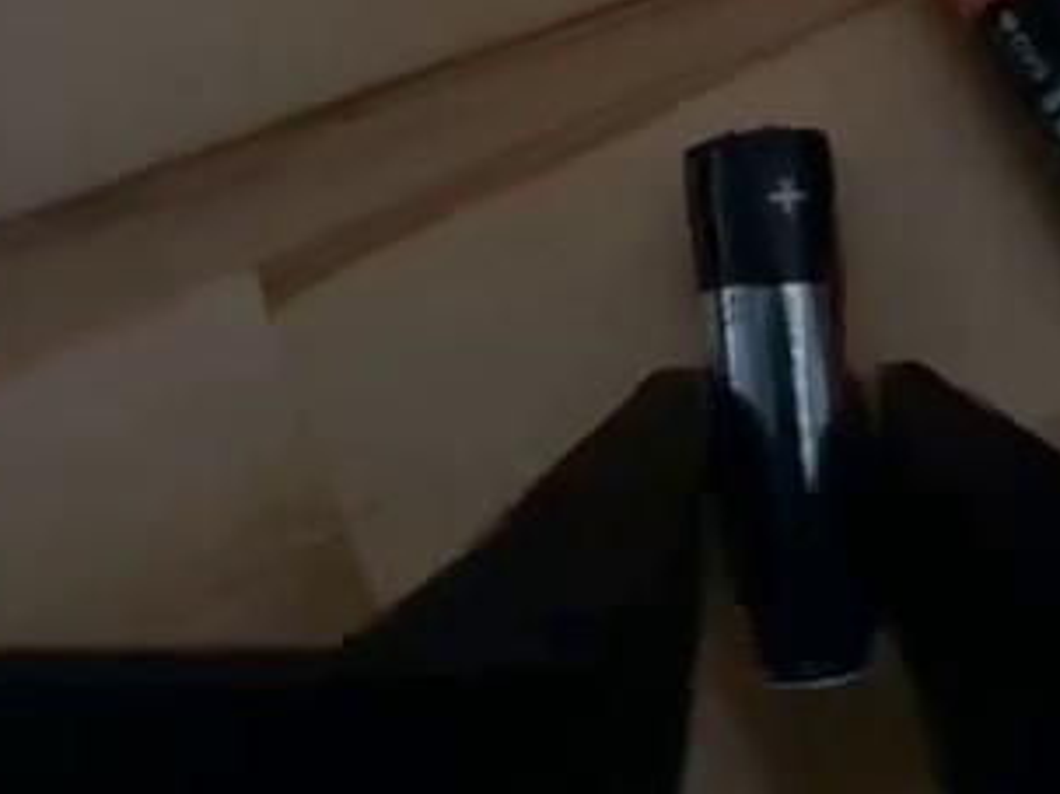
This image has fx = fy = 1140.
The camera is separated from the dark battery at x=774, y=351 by 9.5 cm.
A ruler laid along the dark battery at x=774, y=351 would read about 4.6 cm.
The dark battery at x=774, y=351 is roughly 1.2 cm across.
